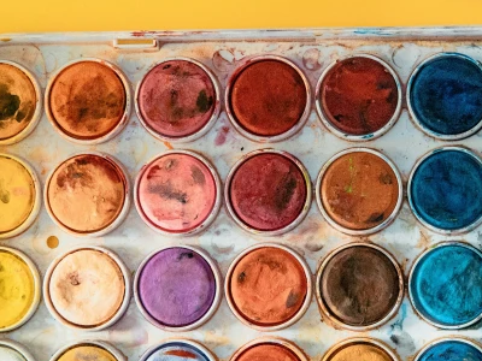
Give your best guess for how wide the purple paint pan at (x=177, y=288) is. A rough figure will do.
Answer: 29 millimeters
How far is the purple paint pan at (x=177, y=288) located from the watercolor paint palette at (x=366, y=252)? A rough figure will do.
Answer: 64 millimeters
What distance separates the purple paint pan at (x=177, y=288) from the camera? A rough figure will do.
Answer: 390 millimeters
